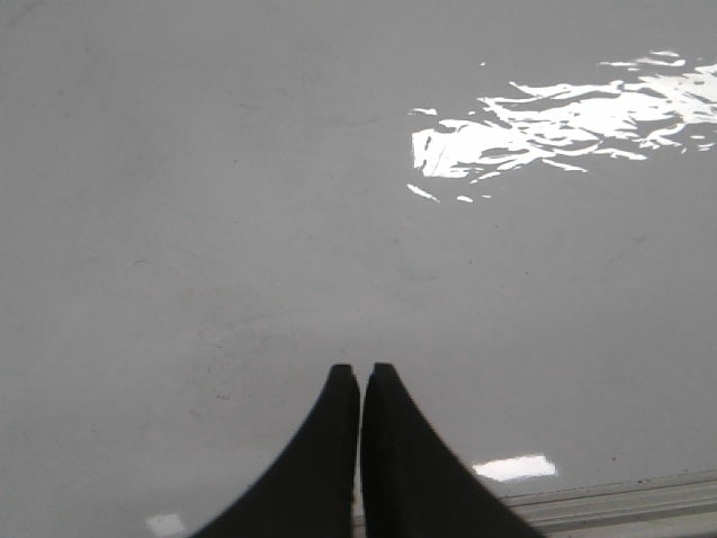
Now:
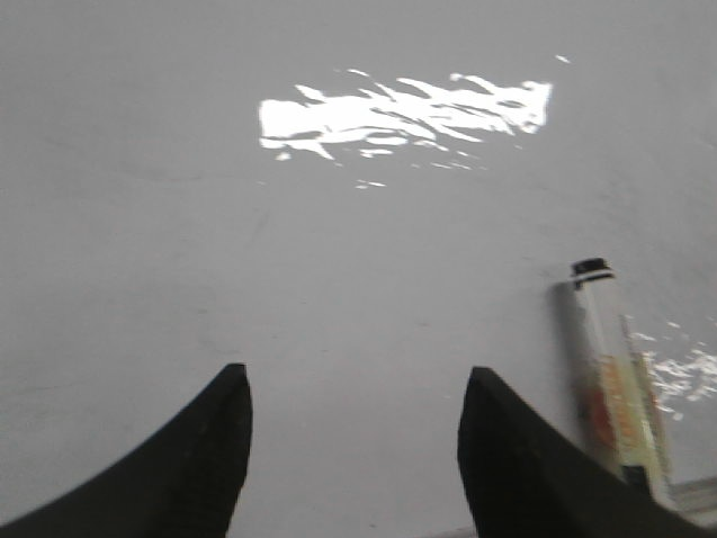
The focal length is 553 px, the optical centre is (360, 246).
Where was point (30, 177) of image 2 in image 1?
[240, 137]
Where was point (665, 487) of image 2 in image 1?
out of view
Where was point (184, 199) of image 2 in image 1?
[371, 140]
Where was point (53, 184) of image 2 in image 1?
[259, 140]
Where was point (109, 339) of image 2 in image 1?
[316, 272]
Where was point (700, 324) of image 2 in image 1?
out of view
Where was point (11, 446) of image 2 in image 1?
[240, 370]
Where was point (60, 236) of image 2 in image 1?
[268, 185]
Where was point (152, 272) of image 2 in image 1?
[348, 209]
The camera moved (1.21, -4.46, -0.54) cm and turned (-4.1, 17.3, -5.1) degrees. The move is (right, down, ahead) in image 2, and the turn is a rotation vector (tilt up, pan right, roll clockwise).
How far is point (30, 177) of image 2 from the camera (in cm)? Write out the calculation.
Same point in image 1: (240, 137)
Lens distortion: small
Without the rotation = (240, 137) rotated by (4.1, -17.3, 5.1) degrees = (57, 59)
Disparity in y = 59 - 177 = -118 px
Pixels from centre = 59 - 246 = -187 px
Depth = (focal length * move down - pixels from centre * move ahead) / disparity = (553 * (-4.46) - (-187) * (-0.54)) / (-118) = (-2466.38 - 100.98) / (-118) = -2567.36 / (-118) = 21.8 cm
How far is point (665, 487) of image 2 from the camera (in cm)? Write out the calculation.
Same point in image 1: out of view, so can't triangulate
Estimated depth: about 20.7 cm
